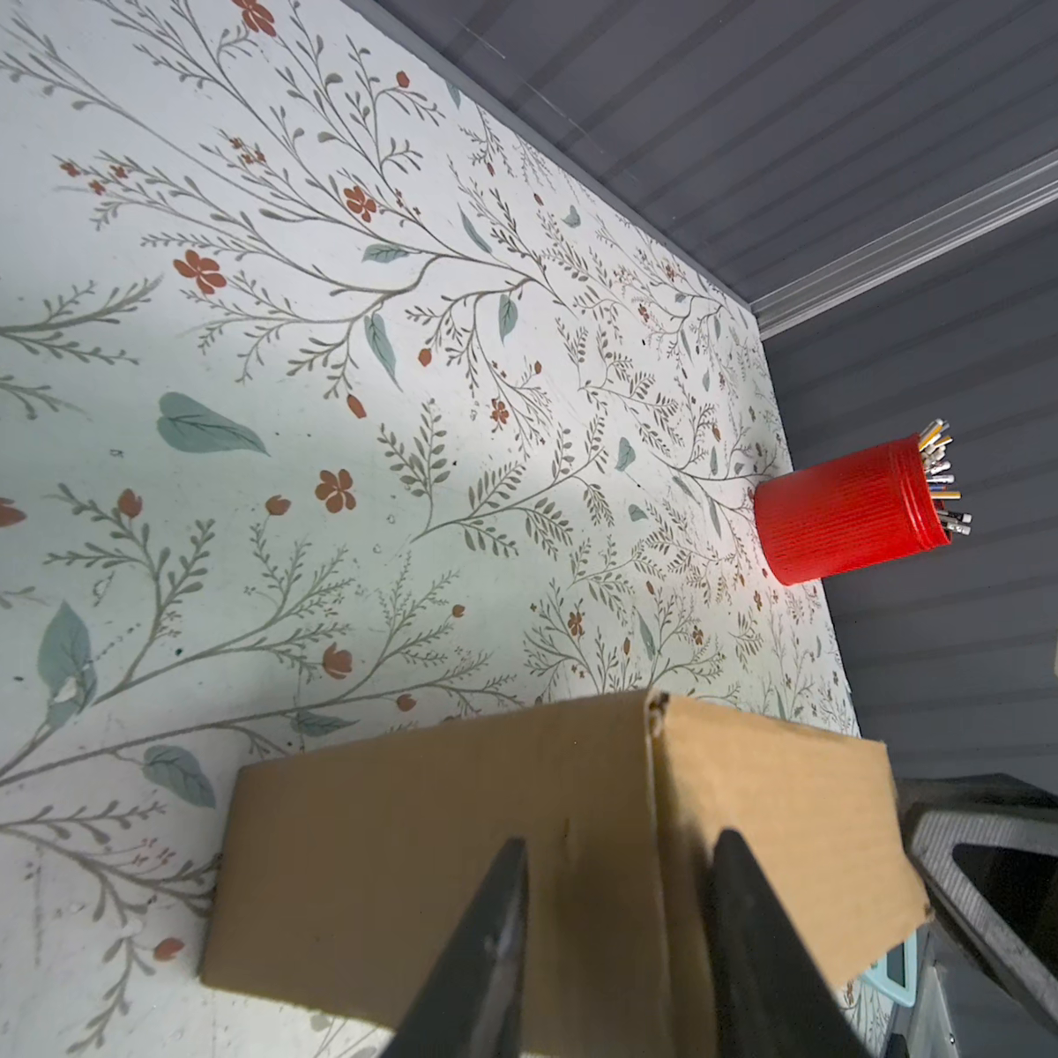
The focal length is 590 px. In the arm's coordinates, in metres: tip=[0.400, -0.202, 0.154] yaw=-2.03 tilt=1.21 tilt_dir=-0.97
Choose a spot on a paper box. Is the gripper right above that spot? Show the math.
Paper box: at (413, 843)
Spot straight below the gripper: (612, 874)
Gap right in the image ≈ -0.003 m
Gap up in the image ≈ 0.005 m
Image right, in the arm's axes = (cos(yaw), sin(yaw)) = (cos(-2.03), sin(-2.03)) = (-0.443, -0.896)
Image up, in the arm's axes = (-sin(yaw), cos(yaw)) = (0.896, -0.443)
Move = gap right × image right + gap up × image up = -0.003 × (-0.443, -0.896) + 0.005 × (0.896, -0.443) = (0.006, 0.000) m
New position = tip + move = (0.400, -0.202) + (0.006, 0.000) = (0.406, -0.202) m
Distance to move = √(0.006² + 0.000²) = 0.006 m
Lined up (within 0.02 m)? 0.006 < 0.02, so yes
